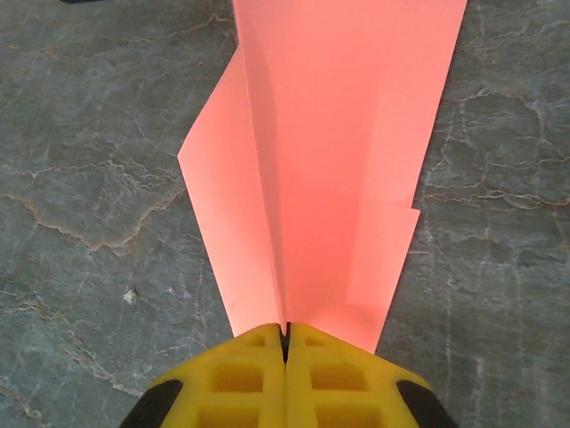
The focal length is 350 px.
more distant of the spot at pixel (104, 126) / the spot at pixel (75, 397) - the spot at pixel (104, 126)
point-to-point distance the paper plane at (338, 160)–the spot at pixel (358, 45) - 5 cm
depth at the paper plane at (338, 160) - 12 cm
